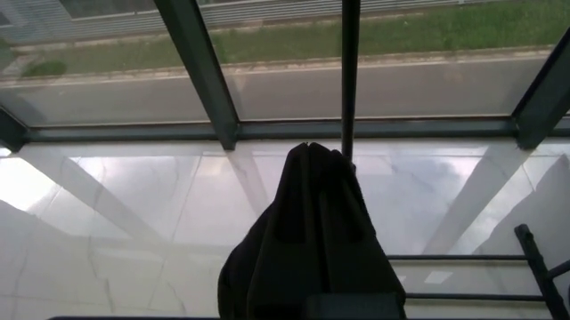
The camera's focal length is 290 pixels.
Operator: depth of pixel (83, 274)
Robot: 105.8 centimeters.
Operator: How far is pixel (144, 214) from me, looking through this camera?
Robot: 116.7 centimeters.
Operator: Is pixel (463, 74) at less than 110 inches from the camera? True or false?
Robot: True.
